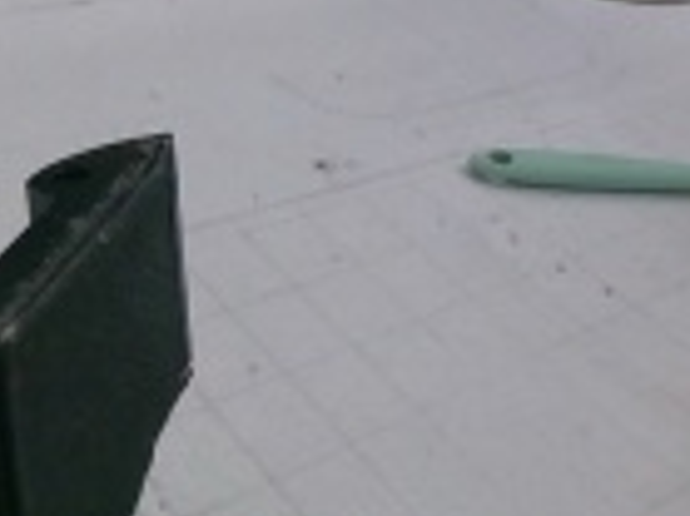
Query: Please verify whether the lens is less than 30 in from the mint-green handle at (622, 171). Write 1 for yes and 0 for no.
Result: 1
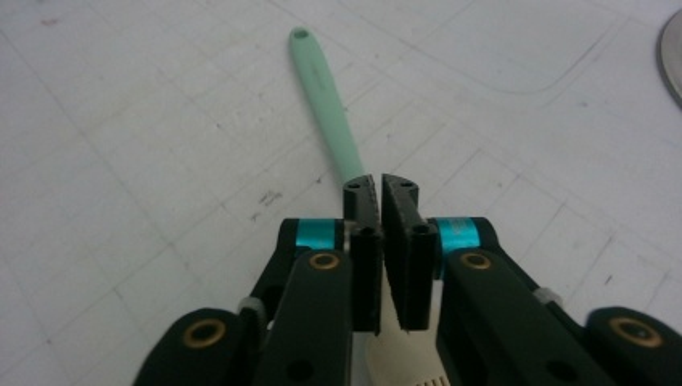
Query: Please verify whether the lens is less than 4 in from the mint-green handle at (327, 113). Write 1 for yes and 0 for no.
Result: 0
